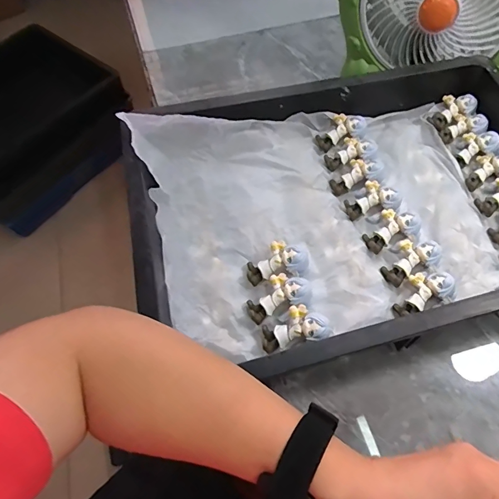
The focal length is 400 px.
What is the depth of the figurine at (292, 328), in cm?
37.0
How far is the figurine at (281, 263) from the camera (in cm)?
40.8
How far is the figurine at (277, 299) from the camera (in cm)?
38.8
